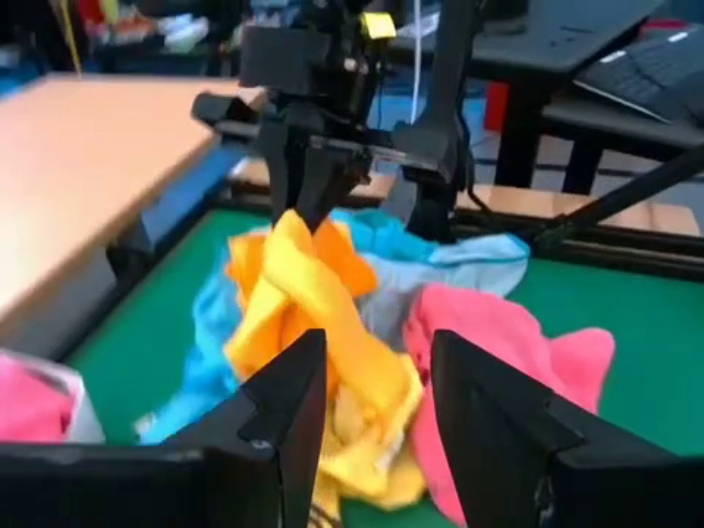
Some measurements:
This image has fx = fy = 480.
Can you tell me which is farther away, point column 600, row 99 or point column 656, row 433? point column 600, row 99
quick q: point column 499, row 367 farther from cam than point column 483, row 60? no
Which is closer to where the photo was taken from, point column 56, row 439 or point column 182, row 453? point column 182, row 453
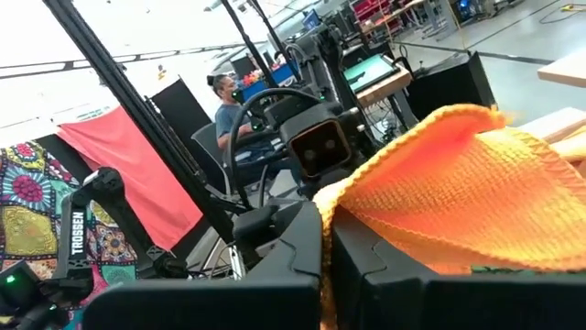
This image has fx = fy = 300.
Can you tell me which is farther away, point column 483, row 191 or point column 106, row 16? point column 106, row 16
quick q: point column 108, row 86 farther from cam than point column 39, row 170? no
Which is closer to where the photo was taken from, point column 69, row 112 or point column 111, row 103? point column 69, row 112
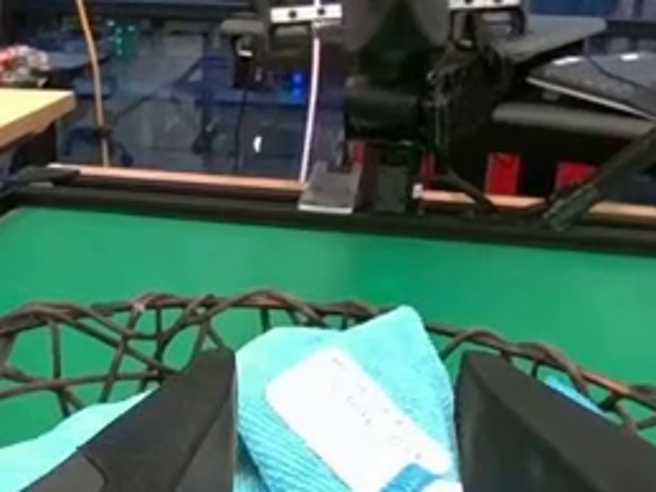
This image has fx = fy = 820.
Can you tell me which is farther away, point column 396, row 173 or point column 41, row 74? point column 41, row 74
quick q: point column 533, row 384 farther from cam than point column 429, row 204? no
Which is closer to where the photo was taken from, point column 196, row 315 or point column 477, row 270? point column 196, row 315
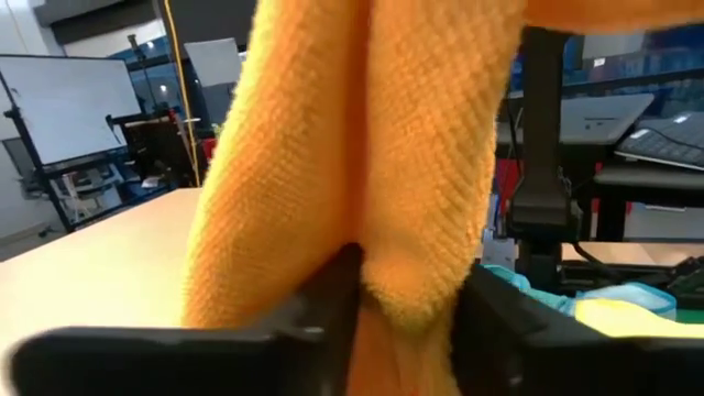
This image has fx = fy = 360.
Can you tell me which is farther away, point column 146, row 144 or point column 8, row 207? point column 8, row 207
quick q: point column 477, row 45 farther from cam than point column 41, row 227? no
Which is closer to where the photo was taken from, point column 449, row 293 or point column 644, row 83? point column 449, row 293
